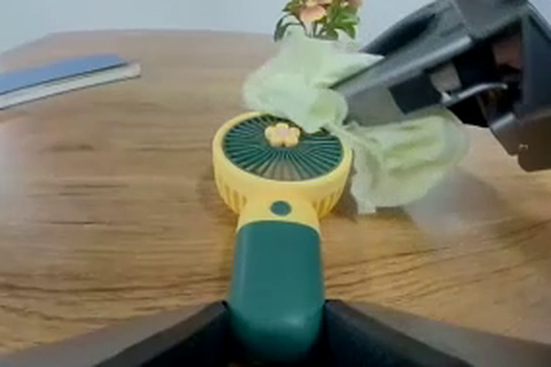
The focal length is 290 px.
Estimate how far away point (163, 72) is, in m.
0.412
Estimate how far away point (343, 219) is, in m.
0.176
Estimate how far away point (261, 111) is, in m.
0.182
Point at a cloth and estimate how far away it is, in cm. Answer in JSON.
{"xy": [408, 157], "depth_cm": 16.7}
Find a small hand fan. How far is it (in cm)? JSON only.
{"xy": [279, 174], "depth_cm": 13.1}
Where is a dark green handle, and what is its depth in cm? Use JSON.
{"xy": [279, 267], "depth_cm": 10.5}
